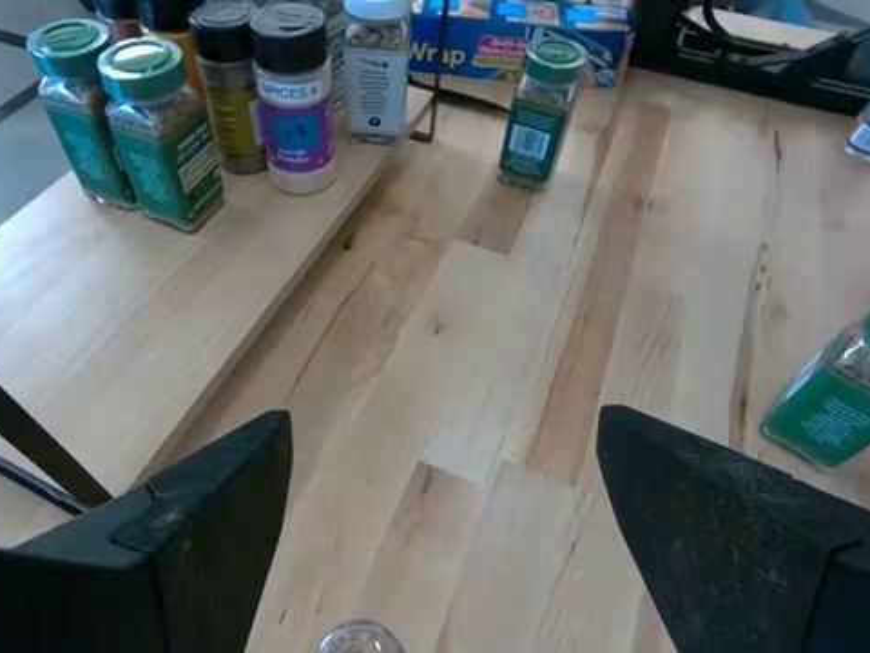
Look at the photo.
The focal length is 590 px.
Would the gripper fingertips overshoot the black lid at (290, 35) given a forward move of 0.4 m?
A) No B) Yes
Answer:
B)
Please say whether the black lid at (290, 35) appears left or right of the green lid at (140, 62) in the photo.
A) right B) left
Answer:
A)
Would going 0.4 m forward take the gripper's fingertips beyond the green lid at (140, 62)?
A) No B) Yes
Answer:
B)
